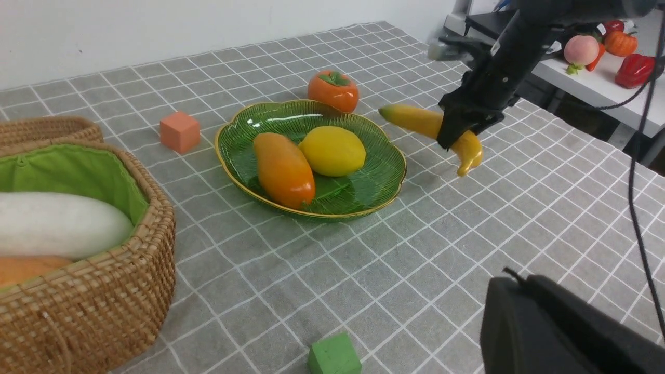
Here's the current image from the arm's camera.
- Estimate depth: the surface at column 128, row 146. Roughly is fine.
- Estimated at 0.64 meters.
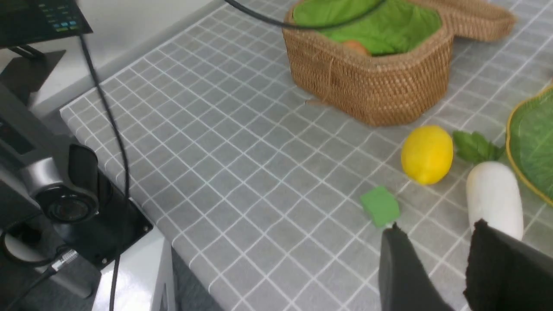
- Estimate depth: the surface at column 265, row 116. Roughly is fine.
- Estimated at 0.70 meters.
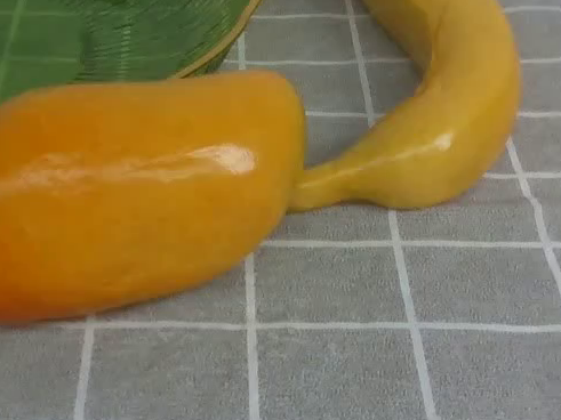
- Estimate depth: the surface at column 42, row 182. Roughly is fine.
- Estimated at 0.27 meters.
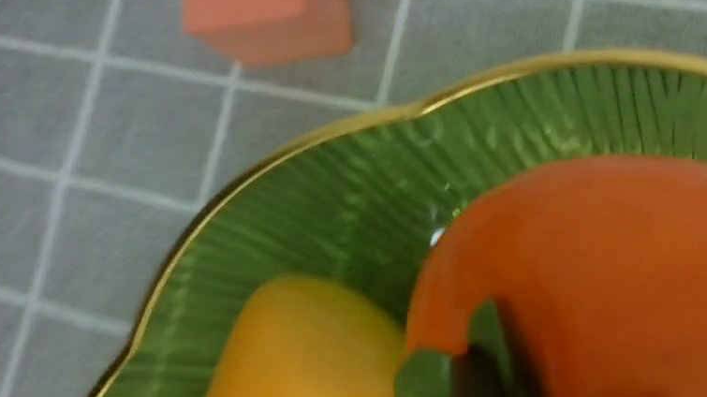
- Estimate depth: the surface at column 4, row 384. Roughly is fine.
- Estimated at 0.27 meters.
